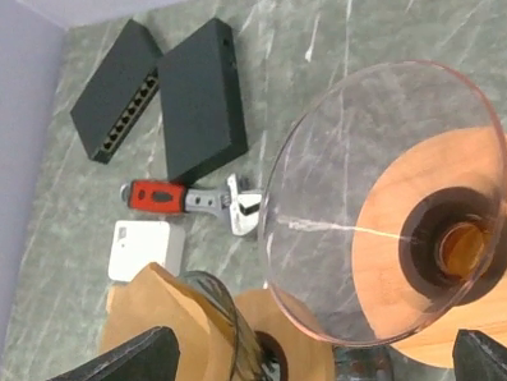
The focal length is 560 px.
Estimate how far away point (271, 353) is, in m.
0.381
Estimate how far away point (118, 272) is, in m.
0.644
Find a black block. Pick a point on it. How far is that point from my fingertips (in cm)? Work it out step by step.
Where the fingertips would meet: at (315, 341), depth ≈ 14.9 cm
Black block: at (197, 68), depth ≈ 60.3 cm
Forward = object depth − fingertip depth = 60.3 − 14.9 = 45.4 cm
Right of the fingertips ≈ -14.7 cm
Down from the fingertips ≈ -23.9 cm
Straight-line distance = √(forward² + right² + down²) = √(45.4² + (-14.7)² + (-23.9)²) = 53.4 cm
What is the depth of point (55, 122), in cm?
82.8
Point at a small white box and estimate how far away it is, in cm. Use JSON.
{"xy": [148, 241], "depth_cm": 61.6}
